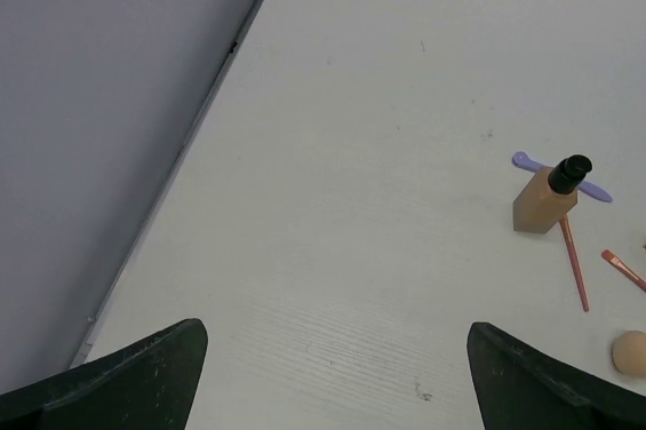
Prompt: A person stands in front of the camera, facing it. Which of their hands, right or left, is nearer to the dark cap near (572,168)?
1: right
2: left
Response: 2

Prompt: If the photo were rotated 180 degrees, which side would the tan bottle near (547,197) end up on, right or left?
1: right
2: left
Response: 2

